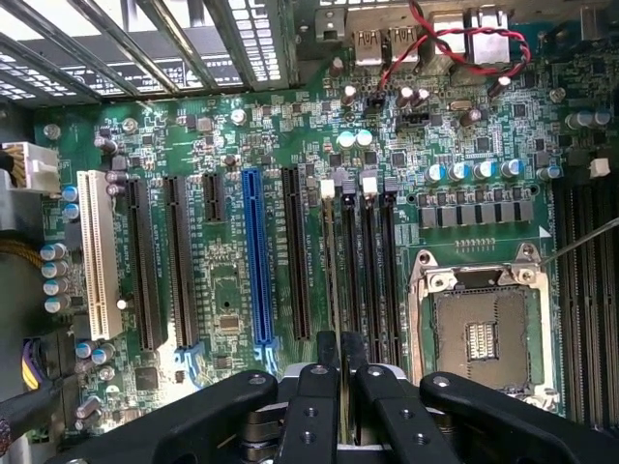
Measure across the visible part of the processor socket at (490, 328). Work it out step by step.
Real span: about 7.8 cm
Edge pixels: (408, 334), (550, 325)
Span in the image = sqrt((550 - 408)^2 + (334 - 325)^2) = 142 px
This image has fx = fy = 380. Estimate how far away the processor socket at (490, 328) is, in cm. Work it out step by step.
Depth = focal length * real span / span in the image = 380 * 7.8 / 142 = 20.9 cm
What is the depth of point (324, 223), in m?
0.204
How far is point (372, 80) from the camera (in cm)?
20.2
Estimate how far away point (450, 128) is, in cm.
20.4
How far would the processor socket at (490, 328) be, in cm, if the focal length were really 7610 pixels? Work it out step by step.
Depth = focal length * real span / span in the image = 7610 * 7.8 / 142 = 418.0 cm
